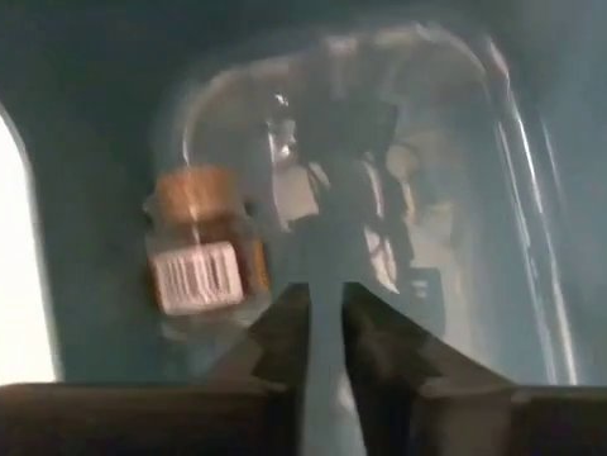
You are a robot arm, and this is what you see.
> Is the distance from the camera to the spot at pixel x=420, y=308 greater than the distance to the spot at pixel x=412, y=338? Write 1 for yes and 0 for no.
1
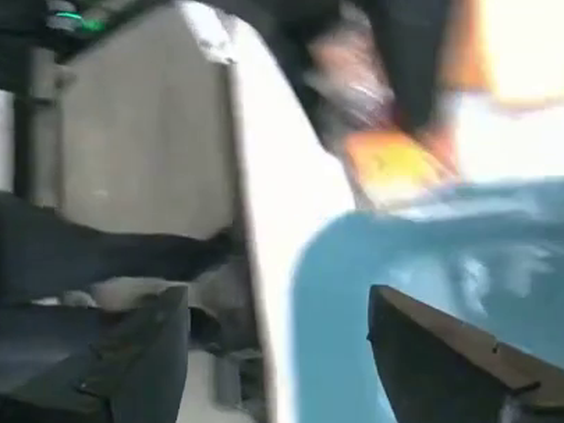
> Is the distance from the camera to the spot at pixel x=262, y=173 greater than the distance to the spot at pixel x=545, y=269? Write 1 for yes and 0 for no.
1
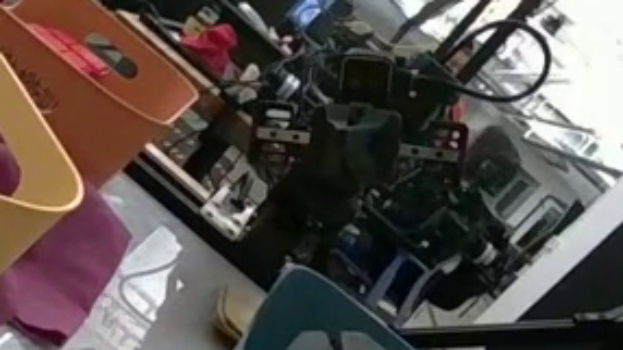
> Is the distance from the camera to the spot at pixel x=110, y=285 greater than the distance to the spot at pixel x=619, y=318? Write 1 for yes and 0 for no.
0
